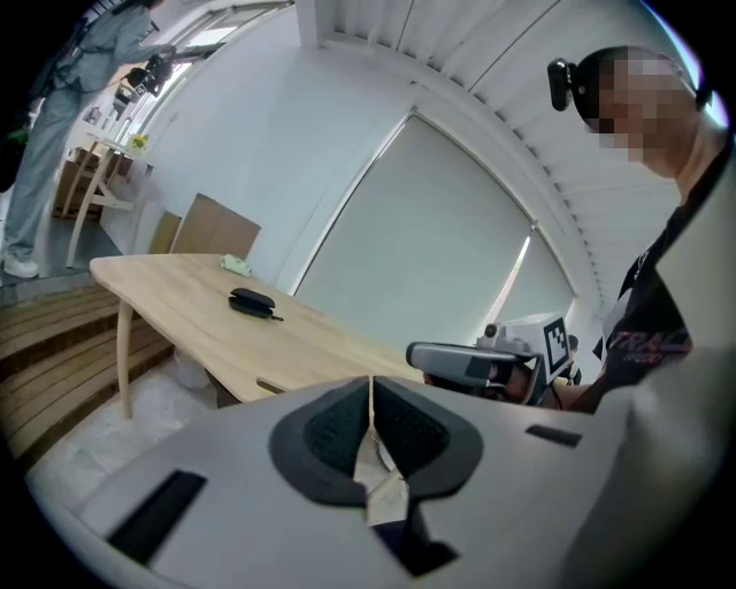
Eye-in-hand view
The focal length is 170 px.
Going straight from the surface at (522, 308) to the surface at (370, 273) covers 1.72m.
Going straight from the surface at (431, 276) to the surface at (442, 177) covers 0.82m.
Going straight from the surface at (445, 169) to the surface at (416, 264) covers 0.85m.
The distance from the camera to the surface at (442, 177) is 1.19m.
The camera sees the surface at (522, 300) at a depth of 1.49m.
When the surface at (445, 169) and the surface at (522, 308) are compared by camera distance, the farther is the surface at (522, 308).
